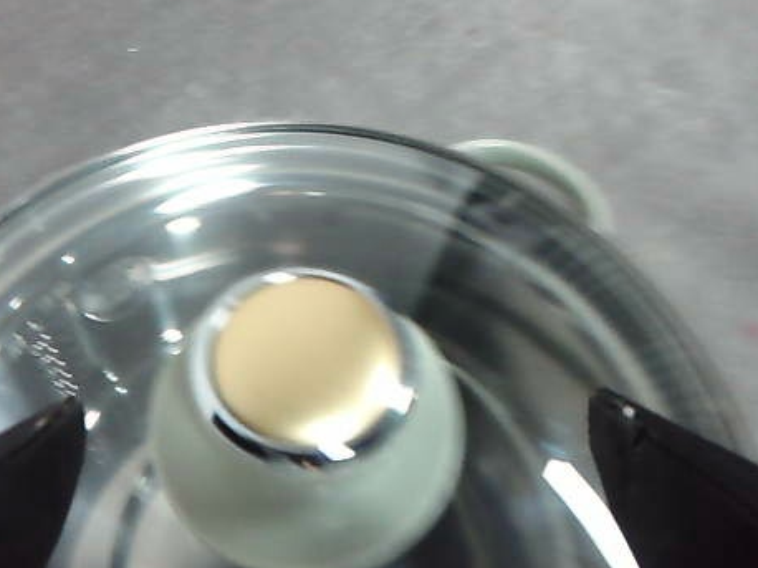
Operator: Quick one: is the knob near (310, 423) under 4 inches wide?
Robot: yes
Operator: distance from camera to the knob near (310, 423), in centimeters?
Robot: 15.4 centimeters
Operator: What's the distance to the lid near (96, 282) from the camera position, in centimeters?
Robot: 24.4 centimeters
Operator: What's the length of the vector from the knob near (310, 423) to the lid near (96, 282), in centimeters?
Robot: 11.9 centimeters
